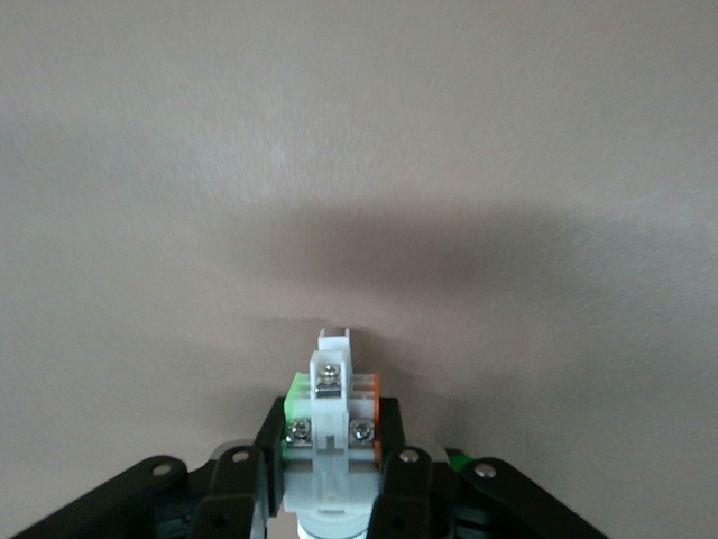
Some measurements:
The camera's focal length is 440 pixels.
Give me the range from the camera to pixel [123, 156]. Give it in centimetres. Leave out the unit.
16

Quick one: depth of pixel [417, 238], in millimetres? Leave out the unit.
163

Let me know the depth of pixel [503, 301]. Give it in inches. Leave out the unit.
6

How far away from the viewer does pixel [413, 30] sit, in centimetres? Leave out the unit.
15

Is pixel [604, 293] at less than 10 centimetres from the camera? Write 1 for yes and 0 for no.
0

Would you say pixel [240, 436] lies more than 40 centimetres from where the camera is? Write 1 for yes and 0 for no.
0

